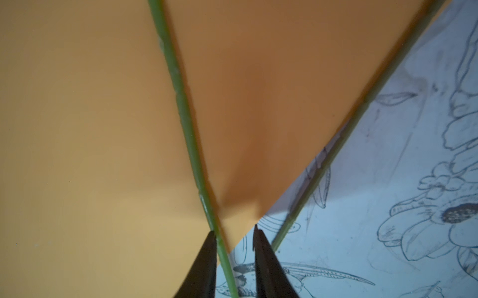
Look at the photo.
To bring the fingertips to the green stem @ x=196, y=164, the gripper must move 2.0 cm left, 3.8 cm up and 1.6 cm forward.
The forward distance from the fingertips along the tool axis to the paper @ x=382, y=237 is 1.2 cm.
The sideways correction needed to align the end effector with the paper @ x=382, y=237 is 10.0 cm right.
